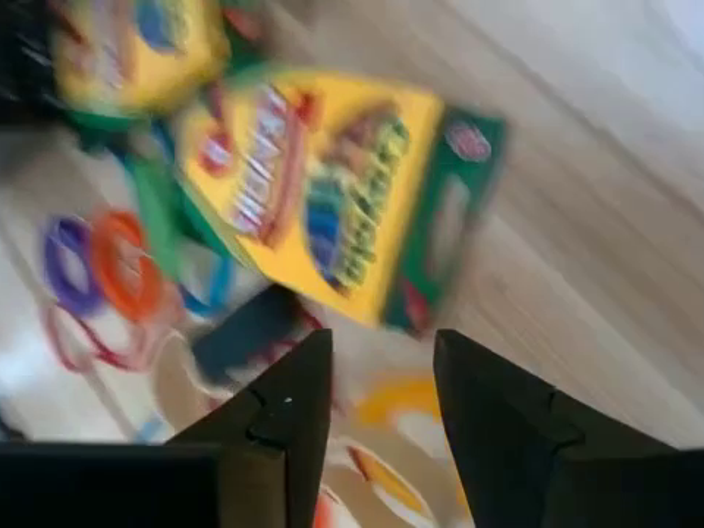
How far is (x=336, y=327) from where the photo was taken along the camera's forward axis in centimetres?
17.5

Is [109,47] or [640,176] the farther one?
[109,47]

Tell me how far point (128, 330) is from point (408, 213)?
0.576 ft

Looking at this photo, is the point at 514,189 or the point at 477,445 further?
the point at 514,189

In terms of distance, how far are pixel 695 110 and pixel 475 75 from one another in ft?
0.17

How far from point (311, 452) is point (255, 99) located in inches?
4.78

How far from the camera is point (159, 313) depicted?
224mm

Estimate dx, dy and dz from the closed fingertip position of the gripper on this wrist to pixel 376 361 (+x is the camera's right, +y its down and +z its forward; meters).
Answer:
(0.001, 0.015, 0.059)

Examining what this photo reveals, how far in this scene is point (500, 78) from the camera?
131mm

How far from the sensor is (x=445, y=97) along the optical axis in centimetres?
13.9

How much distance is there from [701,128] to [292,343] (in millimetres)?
139

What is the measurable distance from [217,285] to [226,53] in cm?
9.0

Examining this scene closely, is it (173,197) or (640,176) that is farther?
(173,197)

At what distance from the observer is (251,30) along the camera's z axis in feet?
0.54

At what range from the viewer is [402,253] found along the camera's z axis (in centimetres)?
14.3

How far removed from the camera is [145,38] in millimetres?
174

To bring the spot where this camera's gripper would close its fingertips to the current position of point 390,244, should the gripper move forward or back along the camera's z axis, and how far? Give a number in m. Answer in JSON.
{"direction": "forward", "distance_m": 0.034}

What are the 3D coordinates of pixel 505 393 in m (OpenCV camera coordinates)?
(0.023, 0.020, 0.073)

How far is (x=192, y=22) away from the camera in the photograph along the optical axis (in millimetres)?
160

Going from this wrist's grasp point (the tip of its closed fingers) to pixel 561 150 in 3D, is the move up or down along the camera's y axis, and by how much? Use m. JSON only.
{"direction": "up", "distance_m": 0.049}

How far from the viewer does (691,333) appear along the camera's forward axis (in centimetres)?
11.9

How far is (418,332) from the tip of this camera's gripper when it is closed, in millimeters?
48

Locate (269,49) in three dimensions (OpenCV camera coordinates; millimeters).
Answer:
(-29, -76, 168)

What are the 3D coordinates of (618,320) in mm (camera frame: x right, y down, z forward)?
(70, 15, 127)

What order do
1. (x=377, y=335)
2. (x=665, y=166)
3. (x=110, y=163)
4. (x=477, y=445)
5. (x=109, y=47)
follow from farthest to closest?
(x=110, y=163) > (x=109, y=47) > (x=377, y=335) > (x=665, y=166) > (x=477, y=445)

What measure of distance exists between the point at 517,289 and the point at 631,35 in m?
0.07

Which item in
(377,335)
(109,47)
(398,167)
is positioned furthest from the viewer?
(109,47)
